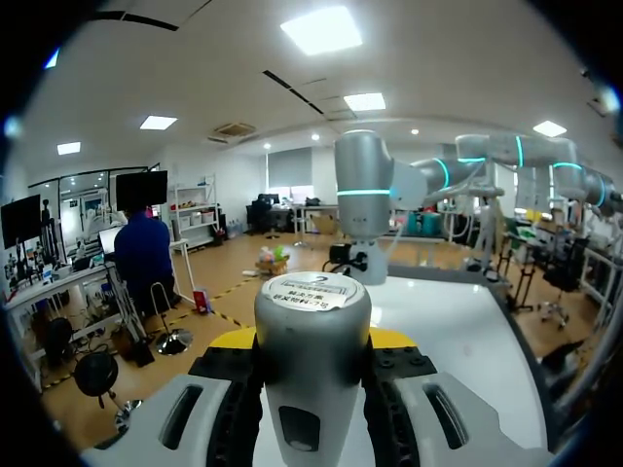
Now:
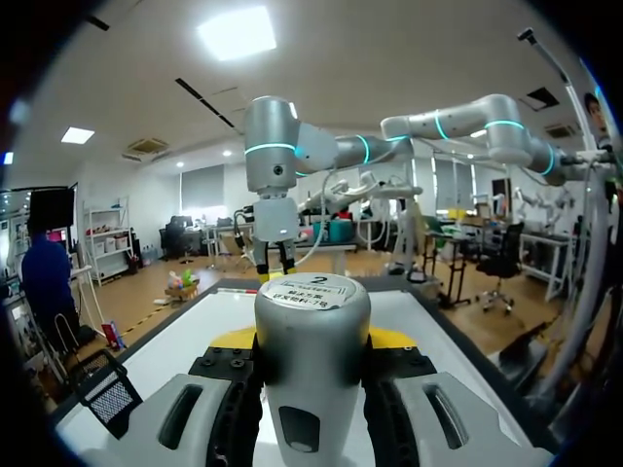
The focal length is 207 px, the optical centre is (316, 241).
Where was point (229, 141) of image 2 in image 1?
[317, 126]
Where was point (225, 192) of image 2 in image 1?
[313, 172]
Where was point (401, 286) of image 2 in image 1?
[477, 282]
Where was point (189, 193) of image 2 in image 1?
[276, 172]
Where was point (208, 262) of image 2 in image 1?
[295, 239]
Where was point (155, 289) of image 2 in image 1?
[240, 261]
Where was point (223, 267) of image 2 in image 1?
[311, 244]
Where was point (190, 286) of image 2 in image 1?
[280, 261]
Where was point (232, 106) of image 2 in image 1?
[321, 95]
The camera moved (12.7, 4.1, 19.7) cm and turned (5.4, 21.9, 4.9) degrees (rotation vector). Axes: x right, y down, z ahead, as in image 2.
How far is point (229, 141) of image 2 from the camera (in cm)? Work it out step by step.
Match in image 1: (317, 126)
Lens distortion: too large to triangulate
Estimated depth ~ 359.8 cm
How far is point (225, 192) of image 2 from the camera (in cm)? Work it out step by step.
Match in image 1: (313, 172)
Lens distortion: too large to triangulate
Estimated depth ~ 488.9 cm
